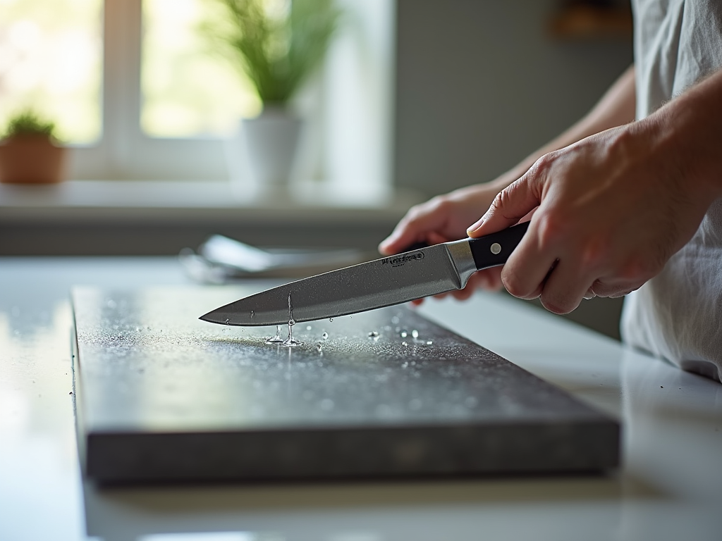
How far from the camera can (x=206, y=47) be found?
240 cm

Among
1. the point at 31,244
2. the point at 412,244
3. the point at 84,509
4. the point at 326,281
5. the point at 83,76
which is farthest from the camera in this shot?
the point at 83,76

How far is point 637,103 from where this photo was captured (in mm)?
856

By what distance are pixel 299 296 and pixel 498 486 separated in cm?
28

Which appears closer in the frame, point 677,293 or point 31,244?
point 677,293

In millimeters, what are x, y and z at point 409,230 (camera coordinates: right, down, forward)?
(56, -46, 977)

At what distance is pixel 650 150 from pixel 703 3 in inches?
8.6

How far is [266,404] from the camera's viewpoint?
510mm

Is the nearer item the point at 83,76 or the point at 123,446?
the point at 123,446

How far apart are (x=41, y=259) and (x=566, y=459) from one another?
1.28 meters

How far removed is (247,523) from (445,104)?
184 cm

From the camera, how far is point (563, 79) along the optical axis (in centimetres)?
221

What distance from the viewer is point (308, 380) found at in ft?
1.89

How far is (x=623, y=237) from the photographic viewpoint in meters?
0.56

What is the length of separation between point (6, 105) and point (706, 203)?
7.25 ft

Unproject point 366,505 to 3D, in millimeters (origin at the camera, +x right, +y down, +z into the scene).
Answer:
(3, 127, 453)

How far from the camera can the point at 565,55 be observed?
7.23ft

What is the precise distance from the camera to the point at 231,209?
205 centimetres

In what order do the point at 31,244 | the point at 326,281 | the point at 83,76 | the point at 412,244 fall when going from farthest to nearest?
1. the point at 83,76
2. the point at 31,244
3. the point at 412,244
4. the point at 326,281

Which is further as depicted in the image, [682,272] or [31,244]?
[31,244]

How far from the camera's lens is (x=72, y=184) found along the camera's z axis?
7.80 feet

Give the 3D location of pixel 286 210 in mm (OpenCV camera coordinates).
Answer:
(-184, -147, 2086)

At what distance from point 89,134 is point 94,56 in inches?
8.9
